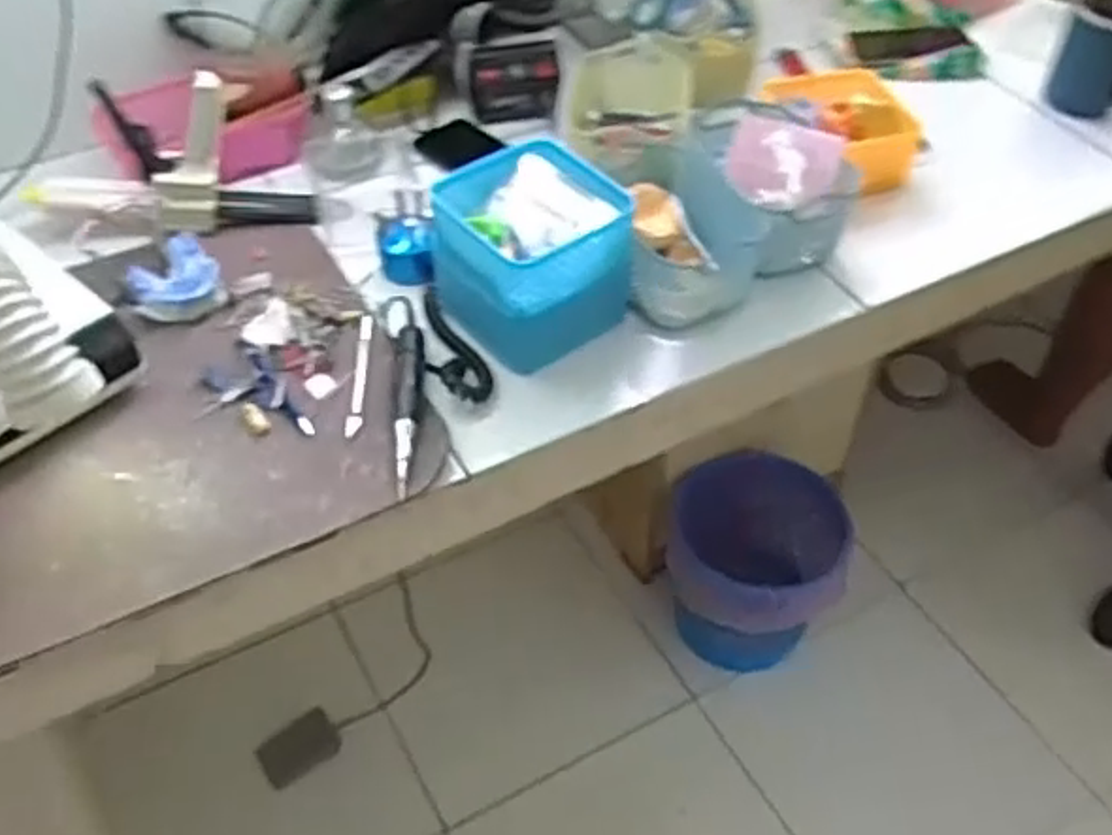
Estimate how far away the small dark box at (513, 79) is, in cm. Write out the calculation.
Edge pixels: (467, 81), (560, 81)
Actual size across the view ≈ 9.9 cm
Size in the image = 560 - 467 = 93 px
Focal length ≈ 1070 px
Distance = focal length * actual size / size in the image = 1070 * 9.9 / 93 = 113.9 cm
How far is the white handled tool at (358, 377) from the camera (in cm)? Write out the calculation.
Edge pixels: (369, 314), (351, 438)
Actual size across the view ≈ 10.4 cm
Size in the image = sqrt((369 - 351)^2 + (438 - 314)^2) = 125 px
Distance = focal length * actual size / size in the image = 1070 * 10.4 / 125 = 89.0 cm
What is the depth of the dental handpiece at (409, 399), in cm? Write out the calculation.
Edge pixels: (410, 323), (404, 497)
Actual size across the view ≈ 13.9 cm
Size in the image = sqrt((410 - 404)^2 + (497 - 323)^2) = 174 px
Distance = focal length * actual size / size in the image = 1070 * 13.9 / 174 = 85.5 cm
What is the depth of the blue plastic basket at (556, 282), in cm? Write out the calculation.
Edge pixels: (529, 139), (528, 374)
Actual size across the view ≈ 20.0 cm
Size in the image = sqrt((529 - 528)^2 + (374 - 139)^2) = 235 px
Distance = focal length * actual size / size in the image = 1070 * 20.0 / 235 = 91.1 cm
